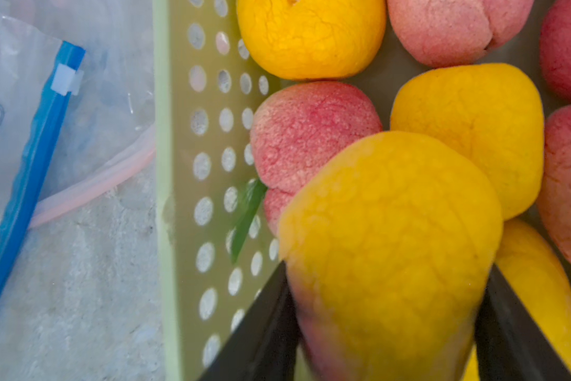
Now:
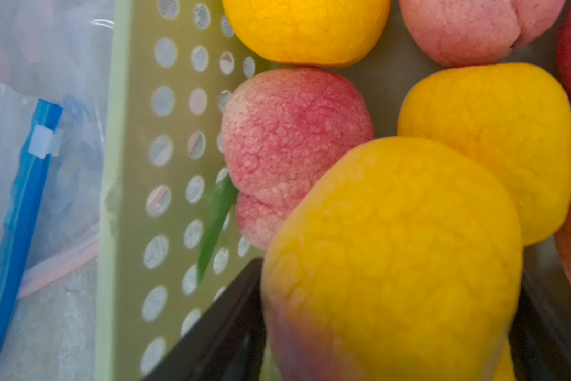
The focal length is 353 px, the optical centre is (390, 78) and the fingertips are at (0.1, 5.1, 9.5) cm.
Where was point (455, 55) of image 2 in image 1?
[436, 55]
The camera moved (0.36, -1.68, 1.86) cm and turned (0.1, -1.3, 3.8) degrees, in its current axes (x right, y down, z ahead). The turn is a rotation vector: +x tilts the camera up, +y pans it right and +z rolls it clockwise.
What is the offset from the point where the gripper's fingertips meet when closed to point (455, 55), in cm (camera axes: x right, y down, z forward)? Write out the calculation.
Match in image 1: (436, 55)
Lens distortion: small, but non-square pixels can throw off triangulation
Estimated depth ≈ 12.7 cm
Right of the camera = (x - centre x) · depth / focal length = (455 - 390) · 12.7 / 353 = 2.3 cm
Down from the camera = (y - centre y) · depth / focal length = (55 - 78) · 12.7 / 353 = -0.8 cm
Offset = (right, down, depth) - fingertips = (2.3, -0.8, 12.7) - (0.1, 5.1, 9.5) = (2.2, -5.9, 3.2) cm
Would closing now pinch that exact spot? no
